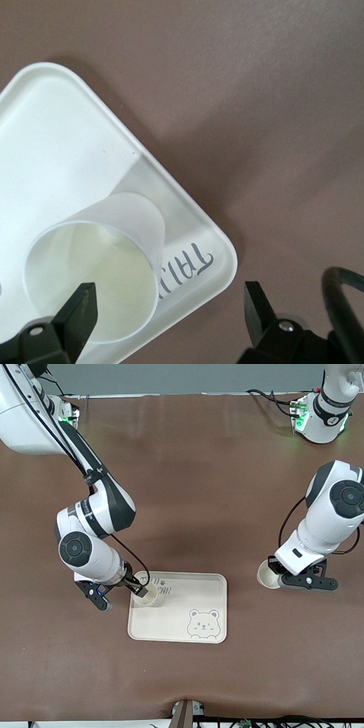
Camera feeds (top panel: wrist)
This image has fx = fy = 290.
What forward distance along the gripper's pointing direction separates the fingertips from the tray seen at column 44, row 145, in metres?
Approximately 0.070 metres.
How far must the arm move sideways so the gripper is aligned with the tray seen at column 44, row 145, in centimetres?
Left 9.9 centimetres.
